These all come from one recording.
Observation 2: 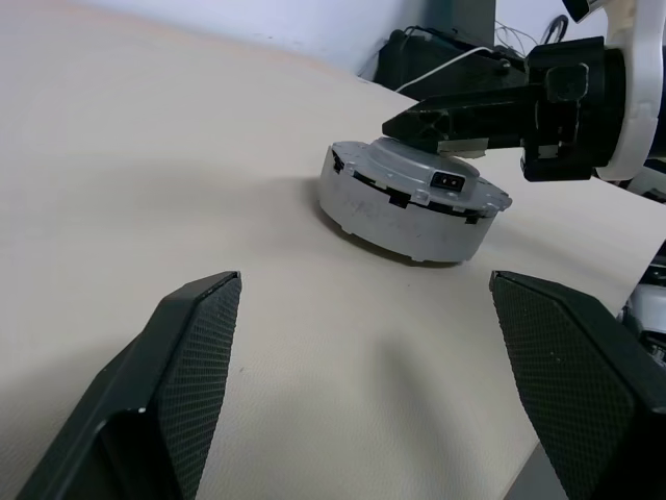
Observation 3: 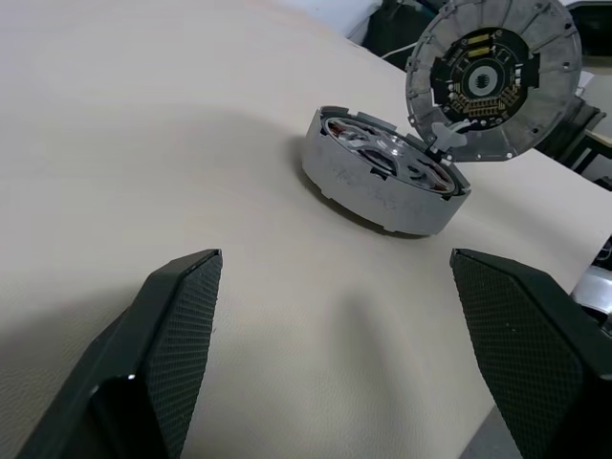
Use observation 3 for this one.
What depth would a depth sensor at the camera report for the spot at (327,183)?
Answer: Somewhere near 199 mm.
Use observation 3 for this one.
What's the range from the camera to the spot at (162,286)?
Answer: Close to 71 mm.
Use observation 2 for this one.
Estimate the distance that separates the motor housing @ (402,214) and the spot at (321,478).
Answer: I get 123 mm.
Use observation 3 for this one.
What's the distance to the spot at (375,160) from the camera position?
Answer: About 201 mm from the camera.
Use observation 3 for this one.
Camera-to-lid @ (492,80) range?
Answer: Around 190 mm.
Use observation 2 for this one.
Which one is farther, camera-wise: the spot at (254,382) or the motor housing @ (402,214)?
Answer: The motor housing @ (402,214) is the farther one.
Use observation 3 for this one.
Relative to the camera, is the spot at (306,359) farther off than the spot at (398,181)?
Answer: no
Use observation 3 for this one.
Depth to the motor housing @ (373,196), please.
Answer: Depth: 189 mm.
